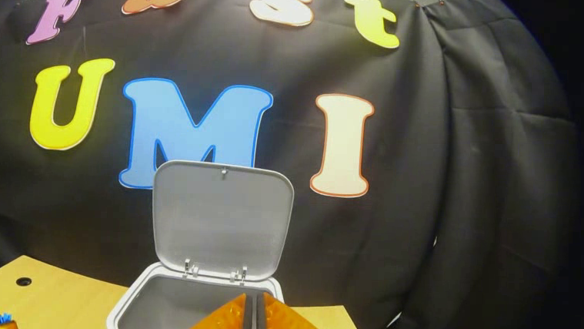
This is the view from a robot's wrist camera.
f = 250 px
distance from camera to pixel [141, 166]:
48.9 cm
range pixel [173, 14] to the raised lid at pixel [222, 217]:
60.4 cm
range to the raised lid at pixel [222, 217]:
31.1 cm
